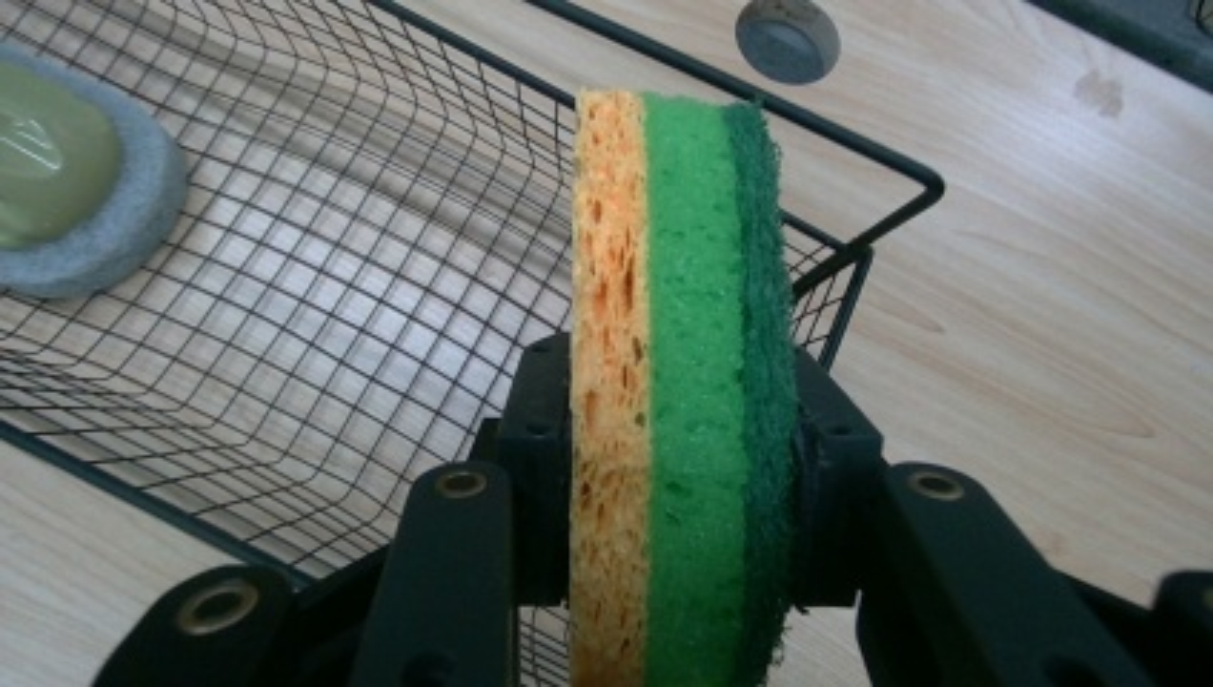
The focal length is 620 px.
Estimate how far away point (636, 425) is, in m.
0.072
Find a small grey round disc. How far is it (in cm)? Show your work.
Pixel: (788, 35)
Opposite edges: (736, 42), (839, 42)
Size in pixels = 839 - 736 = 103 px
Physical size ≈ 4.9 cm
Depth = focal length · physical size / size in pixels = 620 · 4.9 / 103 = 29.5 cm
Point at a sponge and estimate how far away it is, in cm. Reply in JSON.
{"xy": [682, 356], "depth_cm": 7.4}
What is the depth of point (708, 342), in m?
0.074
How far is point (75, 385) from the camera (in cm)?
21.8
